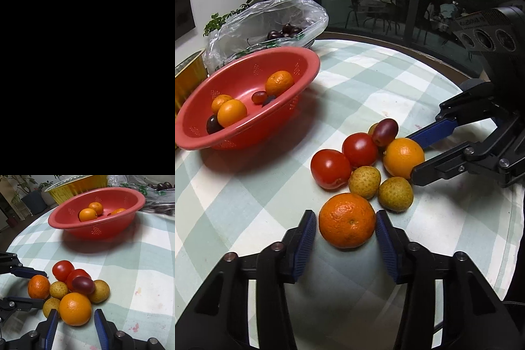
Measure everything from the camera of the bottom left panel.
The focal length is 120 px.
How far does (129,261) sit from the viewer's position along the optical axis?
157 mm

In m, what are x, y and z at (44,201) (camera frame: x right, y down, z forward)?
(-0.826, -1.292, 2.046)

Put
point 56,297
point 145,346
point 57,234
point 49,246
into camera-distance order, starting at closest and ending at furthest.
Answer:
1. point 145,346
2. point 56,297
3. point 49,246
4. point 57,234

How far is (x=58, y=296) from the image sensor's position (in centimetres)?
13.7

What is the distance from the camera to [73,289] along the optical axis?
12.2 cm

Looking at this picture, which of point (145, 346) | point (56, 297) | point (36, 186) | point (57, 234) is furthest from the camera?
point (36, 186)

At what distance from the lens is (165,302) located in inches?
4.11

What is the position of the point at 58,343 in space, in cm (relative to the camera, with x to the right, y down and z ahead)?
(-3.4, 9.6, 11.0)

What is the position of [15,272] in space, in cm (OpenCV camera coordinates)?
(-11.4, 1.2, 15.6)

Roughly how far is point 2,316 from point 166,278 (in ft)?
0.70

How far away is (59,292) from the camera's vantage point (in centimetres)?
13.7

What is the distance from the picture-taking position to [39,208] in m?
2.11

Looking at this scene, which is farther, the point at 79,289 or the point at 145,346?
the point at 79,289

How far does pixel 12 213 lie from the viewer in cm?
240.6

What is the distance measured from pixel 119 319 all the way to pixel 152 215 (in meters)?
0.23

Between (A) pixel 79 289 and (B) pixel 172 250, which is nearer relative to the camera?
(A) pixel 79 289

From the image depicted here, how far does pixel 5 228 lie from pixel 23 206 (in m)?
1.27

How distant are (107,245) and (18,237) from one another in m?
0.36

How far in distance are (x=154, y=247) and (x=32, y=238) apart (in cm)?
31.7

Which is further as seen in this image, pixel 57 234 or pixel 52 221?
pixel 57 234

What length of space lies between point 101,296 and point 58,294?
0.178 feet

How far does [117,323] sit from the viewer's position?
0.11 metres

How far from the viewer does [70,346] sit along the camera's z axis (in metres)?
0.10
